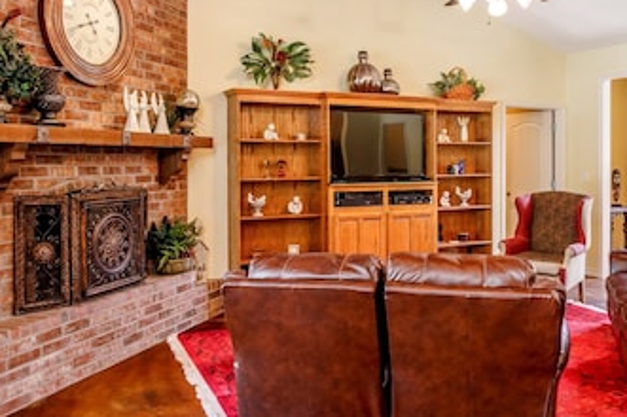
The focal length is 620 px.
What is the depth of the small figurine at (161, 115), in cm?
493.0
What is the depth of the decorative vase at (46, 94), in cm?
379.1
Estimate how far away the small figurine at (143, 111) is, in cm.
474.2
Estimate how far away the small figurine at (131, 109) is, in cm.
463.7
